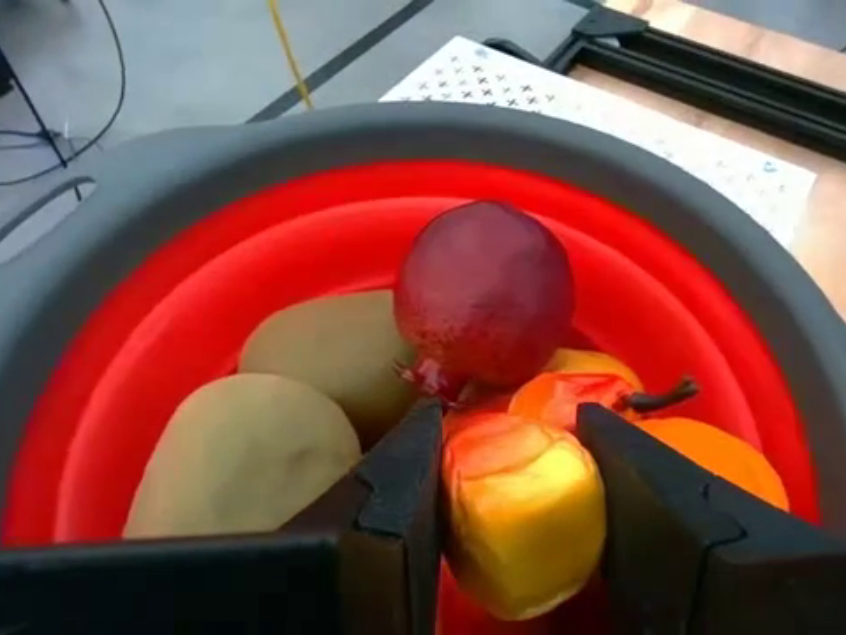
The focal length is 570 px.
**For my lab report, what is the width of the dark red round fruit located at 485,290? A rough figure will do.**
4 centimetres

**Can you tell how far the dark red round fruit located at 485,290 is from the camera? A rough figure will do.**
13 centimetres

